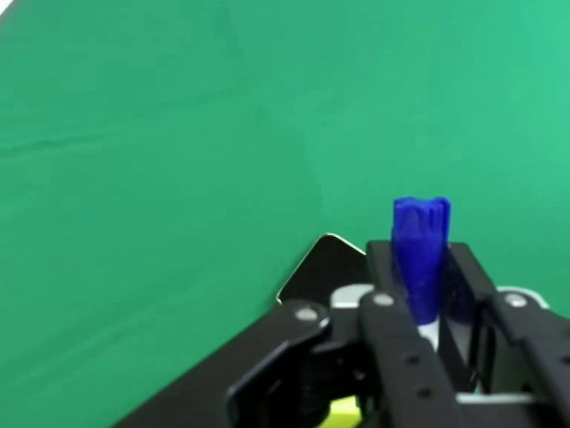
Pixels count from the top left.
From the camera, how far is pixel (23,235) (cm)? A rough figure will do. 38 cm
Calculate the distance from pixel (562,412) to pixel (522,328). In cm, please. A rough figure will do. 3 cm
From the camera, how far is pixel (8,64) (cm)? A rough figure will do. 46 cm
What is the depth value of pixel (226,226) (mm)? 408 mm
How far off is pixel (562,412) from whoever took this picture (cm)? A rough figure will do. 8 cm
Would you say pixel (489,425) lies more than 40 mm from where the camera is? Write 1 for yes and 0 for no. 1
